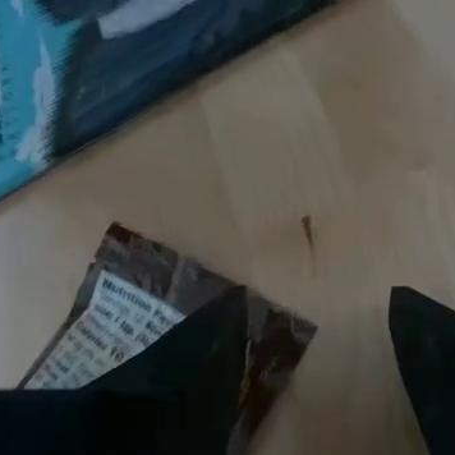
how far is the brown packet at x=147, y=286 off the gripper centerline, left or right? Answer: Best guess: 5.4 centimeters to the left.
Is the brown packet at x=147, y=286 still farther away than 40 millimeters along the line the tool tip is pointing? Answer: no
